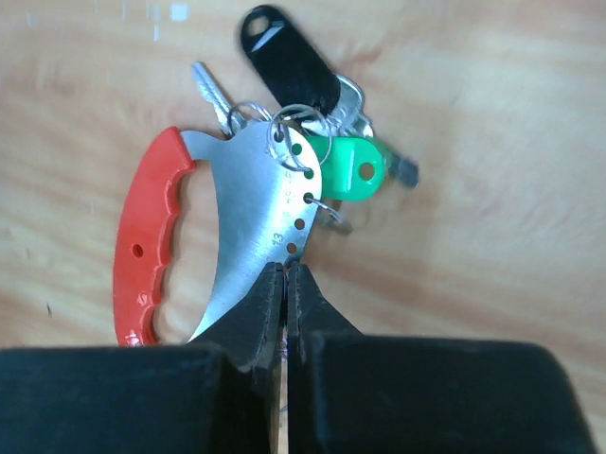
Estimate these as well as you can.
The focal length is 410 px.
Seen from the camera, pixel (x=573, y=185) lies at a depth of 13.5cm.
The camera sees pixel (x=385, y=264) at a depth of 15.8cm.
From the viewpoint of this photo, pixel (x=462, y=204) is 14.6cm away.
